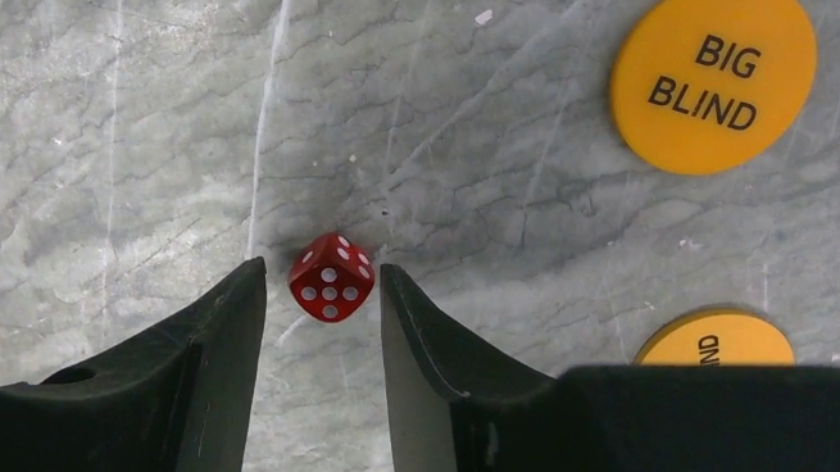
- breadth of the dice: 2.2 centimeters
- estimated depth of the dice: 14.6 centimeters
